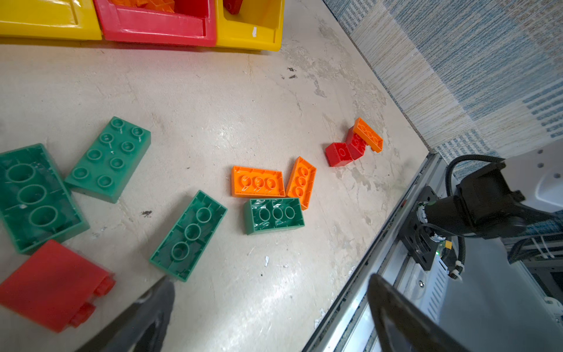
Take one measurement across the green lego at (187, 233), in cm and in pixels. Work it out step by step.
True span ≈ 3.2 cm
Opposite edges: (174, 225), (206, 246)
Span in the image = √((206 − 174)² + (246 − 225)²) = 38 px
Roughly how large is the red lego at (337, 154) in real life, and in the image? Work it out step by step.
True span ≈ 3.6 cm
Opposite edges: (333, 142), (342, 165)
Span in the image = √((342 − 333)² + (165 − 142)²) = 25 px
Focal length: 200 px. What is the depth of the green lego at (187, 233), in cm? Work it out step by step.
Depth = focal length × true span ÷ span in the image = 200 × 3.2 ÷ 38 = 16.8 cm
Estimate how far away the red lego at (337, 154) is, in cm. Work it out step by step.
Depth = focal length × true span ÷ span in the image = 200 × 3.6 ÷ 25 = 28.8 cm
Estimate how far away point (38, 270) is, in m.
0.112
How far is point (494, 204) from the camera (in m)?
0.269
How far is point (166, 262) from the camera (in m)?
0.154
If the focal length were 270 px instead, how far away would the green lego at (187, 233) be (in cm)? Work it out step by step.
Depth = focal length × true span ÷ span in the image = 270 × 3.2 ÷ 38 = 22.7 cm
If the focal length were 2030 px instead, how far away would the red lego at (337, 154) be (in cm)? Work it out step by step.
Depth = focal length × true span ÷ span in the image = 2030 × 3.6 ÷ 25 = 292.3 cm
